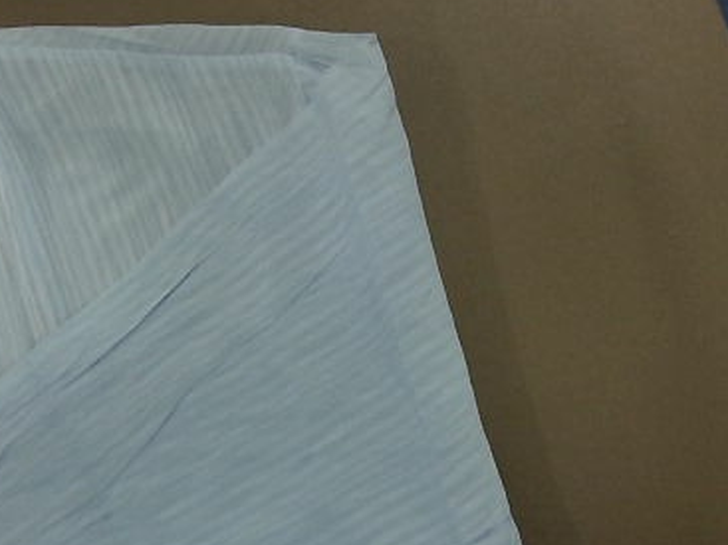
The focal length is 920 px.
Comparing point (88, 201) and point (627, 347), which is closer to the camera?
point (627, 347)

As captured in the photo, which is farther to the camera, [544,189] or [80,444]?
[80,444]

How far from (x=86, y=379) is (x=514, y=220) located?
0.567ft

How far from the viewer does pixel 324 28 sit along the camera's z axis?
34.3 cm

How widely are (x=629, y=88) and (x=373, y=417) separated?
145 mm

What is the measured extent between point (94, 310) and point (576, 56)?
20.3cm

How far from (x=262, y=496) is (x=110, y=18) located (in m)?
0.20

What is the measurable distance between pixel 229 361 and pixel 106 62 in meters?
0.13

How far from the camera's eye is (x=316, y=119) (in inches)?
13.22

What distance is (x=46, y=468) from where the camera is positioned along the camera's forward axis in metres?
0.35

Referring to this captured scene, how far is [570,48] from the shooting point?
0.32 metres

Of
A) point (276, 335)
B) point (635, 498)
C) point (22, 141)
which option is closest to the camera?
point (635, 498)

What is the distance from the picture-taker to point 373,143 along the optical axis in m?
0.32

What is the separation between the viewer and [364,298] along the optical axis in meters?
0.33

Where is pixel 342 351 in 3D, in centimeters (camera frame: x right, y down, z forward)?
(-0.8, 2.8, 32.9)

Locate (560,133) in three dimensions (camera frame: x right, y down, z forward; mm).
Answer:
(69, -49, 322)

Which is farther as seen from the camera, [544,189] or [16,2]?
[16,2]

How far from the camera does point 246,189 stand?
34.1 cm

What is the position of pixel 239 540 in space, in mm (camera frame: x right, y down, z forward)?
(-46, 98, 336)

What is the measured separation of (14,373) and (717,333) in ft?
0.85

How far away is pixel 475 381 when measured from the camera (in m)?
0.32

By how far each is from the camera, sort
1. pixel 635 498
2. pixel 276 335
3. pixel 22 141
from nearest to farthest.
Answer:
1. pixel 635 498
2. pixel 276 335
3. pixel 22 141

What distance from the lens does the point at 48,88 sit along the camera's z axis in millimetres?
362
